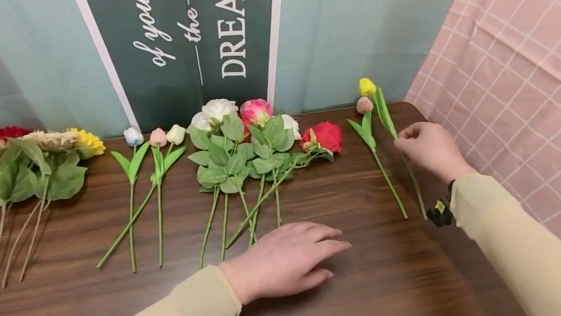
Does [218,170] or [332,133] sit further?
[332,133]

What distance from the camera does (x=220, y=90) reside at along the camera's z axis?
0.68 meters

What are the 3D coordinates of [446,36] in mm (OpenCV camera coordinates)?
(325, -266, 669)

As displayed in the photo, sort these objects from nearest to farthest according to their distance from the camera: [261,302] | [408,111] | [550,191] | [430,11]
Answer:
[261,302] → [550,191] → [430,11] → [408,111]

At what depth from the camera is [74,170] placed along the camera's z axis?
0.57 meters

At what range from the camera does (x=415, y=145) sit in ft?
1.81

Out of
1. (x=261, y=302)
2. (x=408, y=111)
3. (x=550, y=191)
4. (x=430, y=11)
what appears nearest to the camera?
(x=261, y=302)

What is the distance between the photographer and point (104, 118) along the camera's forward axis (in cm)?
64.2

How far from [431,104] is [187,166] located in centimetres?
56.0

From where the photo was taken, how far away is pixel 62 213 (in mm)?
555

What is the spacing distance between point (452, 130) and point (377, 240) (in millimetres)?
344

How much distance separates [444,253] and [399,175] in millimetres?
171

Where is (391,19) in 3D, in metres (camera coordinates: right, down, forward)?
(0.207, -0.290, 0.630)

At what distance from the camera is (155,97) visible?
654mm

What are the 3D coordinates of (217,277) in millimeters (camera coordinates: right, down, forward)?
(-74, 153, 391)

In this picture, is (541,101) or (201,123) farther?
(201,123)

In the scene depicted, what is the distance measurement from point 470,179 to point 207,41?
0.48 m

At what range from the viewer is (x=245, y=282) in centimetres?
38.9

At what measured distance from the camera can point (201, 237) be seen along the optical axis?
547mm

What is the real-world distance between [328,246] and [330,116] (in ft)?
1.34

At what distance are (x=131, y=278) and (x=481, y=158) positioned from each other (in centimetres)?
66.7

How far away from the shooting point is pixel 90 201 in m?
0.57
